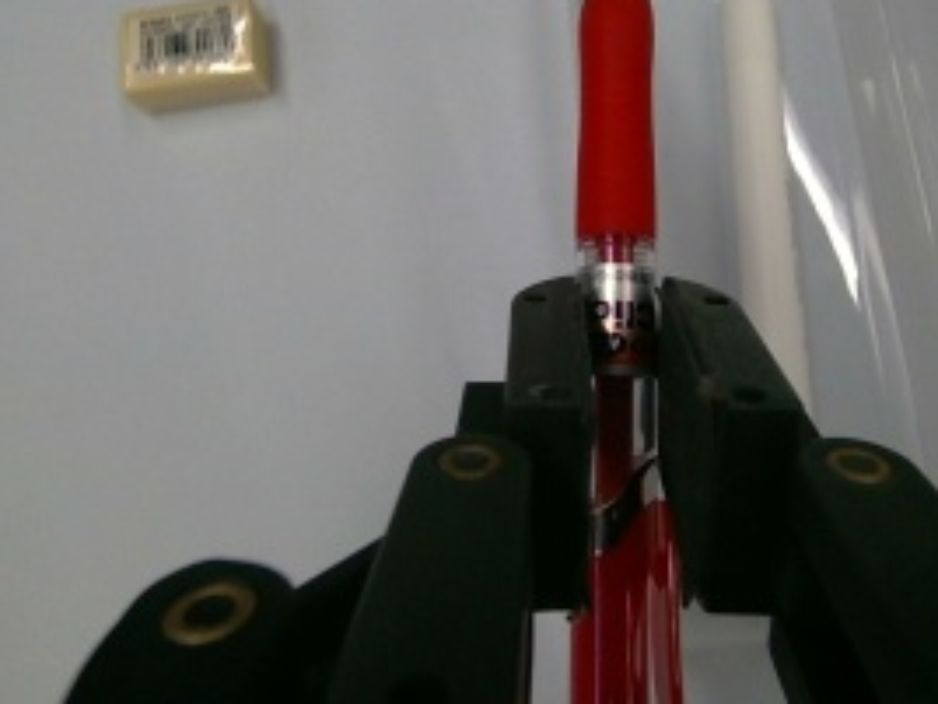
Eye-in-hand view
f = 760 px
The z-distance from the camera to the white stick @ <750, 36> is 18.3 cm.
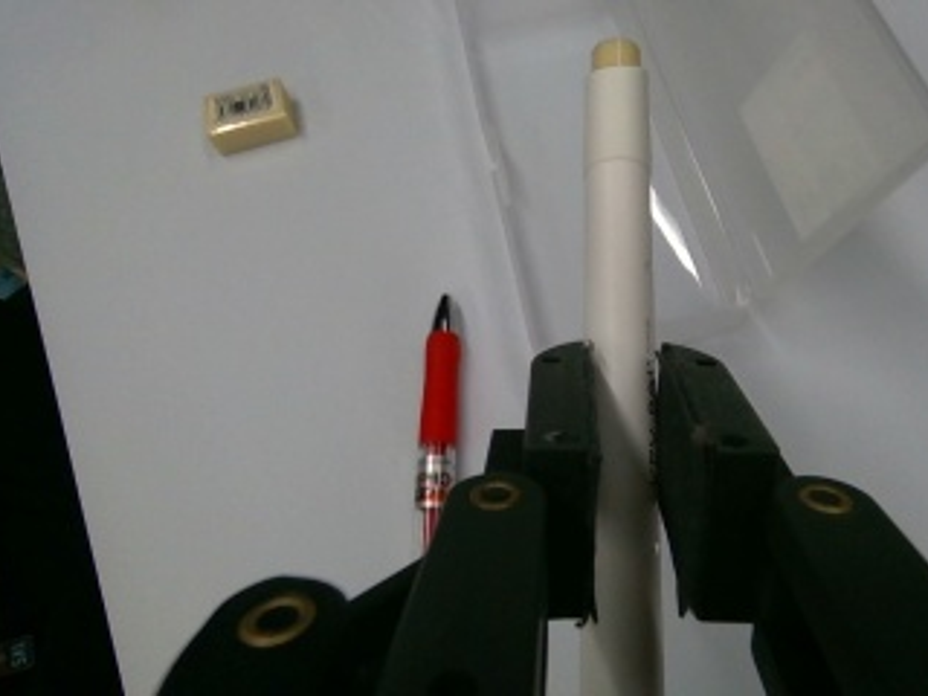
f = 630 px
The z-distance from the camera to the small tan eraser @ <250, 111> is 25.3 cm.
